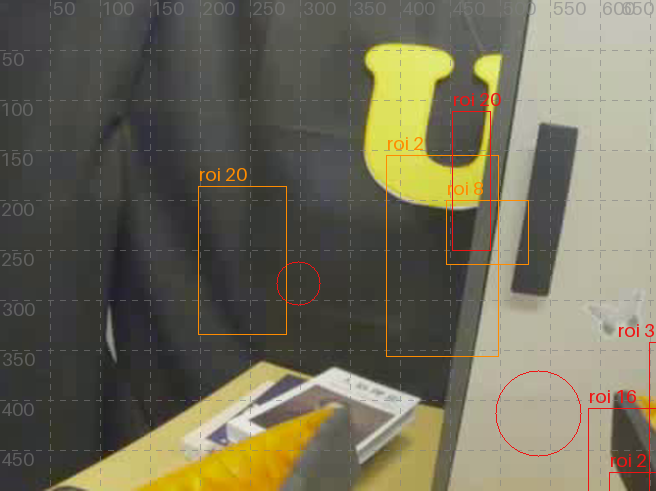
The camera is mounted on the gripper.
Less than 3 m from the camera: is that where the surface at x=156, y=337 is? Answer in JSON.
{"value": true}
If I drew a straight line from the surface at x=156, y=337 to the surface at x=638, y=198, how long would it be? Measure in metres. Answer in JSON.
{"value_m": 1.059}
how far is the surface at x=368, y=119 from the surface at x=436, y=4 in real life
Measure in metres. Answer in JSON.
{"value_m": 0.290}
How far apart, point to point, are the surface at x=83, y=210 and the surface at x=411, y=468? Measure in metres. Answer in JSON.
{"value_m": 0.819}
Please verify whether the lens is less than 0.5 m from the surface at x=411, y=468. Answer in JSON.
{"value": false}
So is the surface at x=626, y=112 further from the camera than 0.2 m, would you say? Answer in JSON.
{"value": true}
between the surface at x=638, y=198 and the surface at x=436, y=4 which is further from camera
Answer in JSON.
{"value": "surface at x=436, y=4"}
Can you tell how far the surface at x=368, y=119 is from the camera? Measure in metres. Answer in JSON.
{"value_m": 0.987}
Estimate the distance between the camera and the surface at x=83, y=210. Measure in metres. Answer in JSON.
{"value_m": 1.057}
